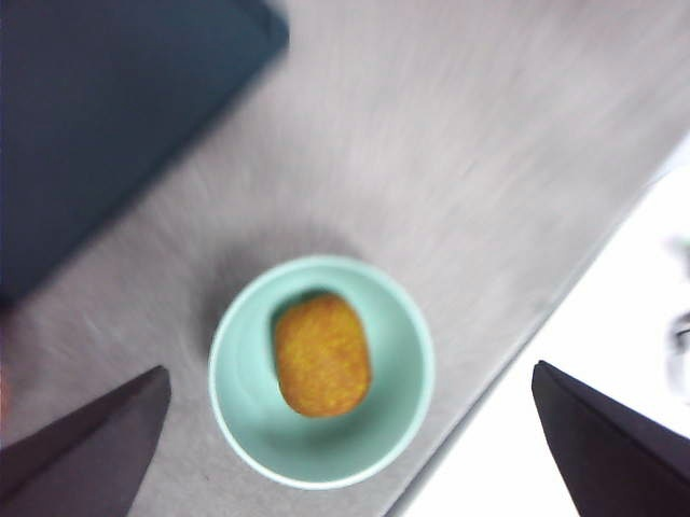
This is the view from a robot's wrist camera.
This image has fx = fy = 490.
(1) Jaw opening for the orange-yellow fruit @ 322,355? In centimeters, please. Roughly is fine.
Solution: 5 cm
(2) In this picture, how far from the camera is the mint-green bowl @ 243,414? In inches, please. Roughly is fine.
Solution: 11 in
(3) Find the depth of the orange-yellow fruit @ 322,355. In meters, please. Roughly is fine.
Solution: 0.28 m
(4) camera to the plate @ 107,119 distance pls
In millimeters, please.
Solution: 322 mm
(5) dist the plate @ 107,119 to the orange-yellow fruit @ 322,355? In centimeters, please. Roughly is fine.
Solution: 21 cm
